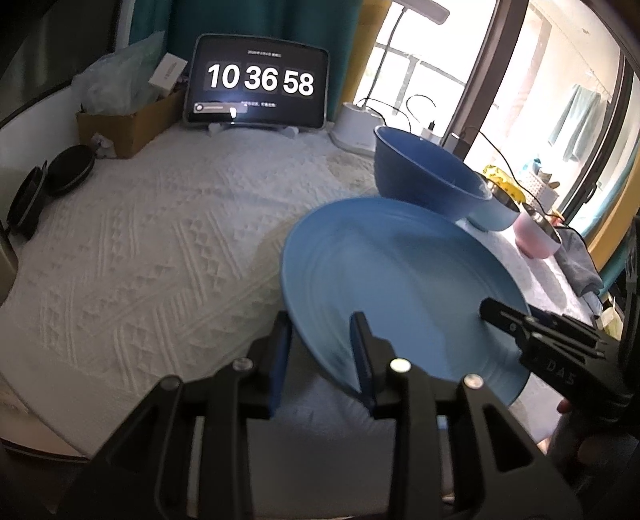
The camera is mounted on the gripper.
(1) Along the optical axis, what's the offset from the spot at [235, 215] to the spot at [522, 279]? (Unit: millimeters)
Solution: 65
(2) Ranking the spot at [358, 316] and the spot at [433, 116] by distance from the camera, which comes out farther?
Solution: spot at [433, 116]
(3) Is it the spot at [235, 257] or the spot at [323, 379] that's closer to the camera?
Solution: spot at [323, 379]
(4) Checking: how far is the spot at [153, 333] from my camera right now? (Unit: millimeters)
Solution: 125
